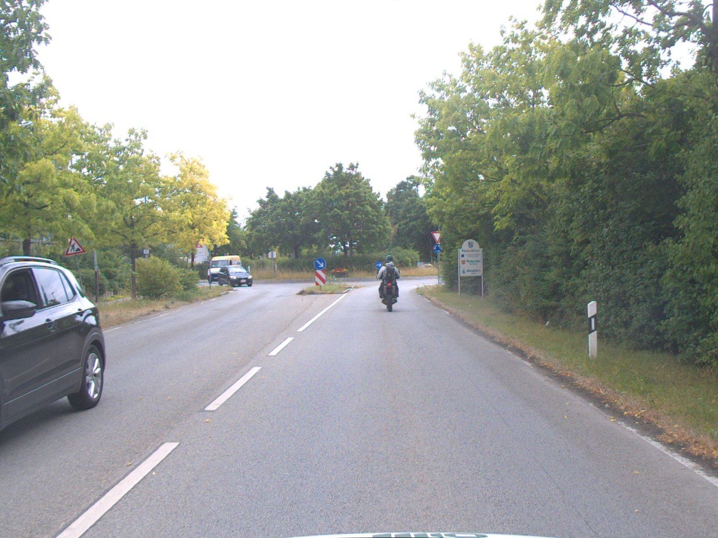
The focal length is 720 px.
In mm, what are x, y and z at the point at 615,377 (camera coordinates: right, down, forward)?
(3260, 1323, 9099)

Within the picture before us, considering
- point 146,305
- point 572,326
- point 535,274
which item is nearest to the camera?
point 572,326

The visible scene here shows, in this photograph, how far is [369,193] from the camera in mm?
63570

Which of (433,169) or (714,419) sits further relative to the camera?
(433,169)

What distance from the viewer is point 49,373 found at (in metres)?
6.64

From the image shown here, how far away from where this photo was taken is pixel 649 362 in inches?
420

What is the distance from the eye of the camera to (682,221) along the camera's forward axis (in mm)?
10269

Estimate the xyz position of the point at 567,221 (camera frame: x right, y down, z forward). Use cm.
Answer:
(466, -102, 1602)

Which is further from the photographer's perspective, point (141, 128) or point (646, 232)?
point (141, 128)

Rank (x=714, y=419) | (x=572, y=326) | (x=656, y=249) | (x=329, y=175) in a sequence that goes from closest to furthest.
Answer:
1. (x=714, y=419)
2. (x=656, y=249)
3. (x=572, y=326)
4. (x=329, y=175)

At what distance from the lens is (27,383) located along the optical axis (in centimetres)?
632

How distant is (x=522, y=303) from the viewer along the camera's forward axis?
21267 millimetres

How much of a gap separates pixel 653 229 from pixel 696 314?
2.05 metres

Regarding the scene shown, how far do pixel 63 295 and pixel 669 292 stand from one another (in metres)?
8.28

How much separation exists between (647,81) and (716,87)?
2523 millimetres

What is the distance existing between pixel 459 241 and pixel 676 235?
2397cm

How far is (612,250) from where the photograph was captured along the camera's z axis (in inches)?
517

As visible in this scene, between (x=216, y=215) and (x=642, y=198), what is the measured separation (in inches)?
1171

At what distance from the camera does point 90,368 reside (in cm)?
771

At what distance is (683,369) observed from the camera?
9.79m

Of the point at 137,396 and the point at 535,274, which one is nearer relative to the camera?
the point at 137,396

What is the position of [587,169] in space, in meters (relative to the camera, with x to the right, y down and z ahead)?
(4.65, -1.93, 14.55)

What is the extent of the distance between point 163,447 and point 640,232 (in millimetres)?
8680
